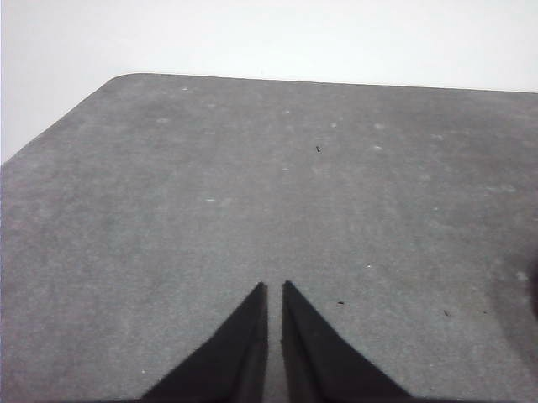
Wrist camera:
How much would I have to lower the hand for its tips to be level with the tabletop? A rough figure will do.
I'd estimate 117 millimetres.

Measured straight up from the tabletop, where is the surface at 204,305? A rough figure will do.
Its height is 0 millimetres.

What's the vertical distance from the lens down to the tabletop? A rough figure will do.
The camera is at 211 millimetres.

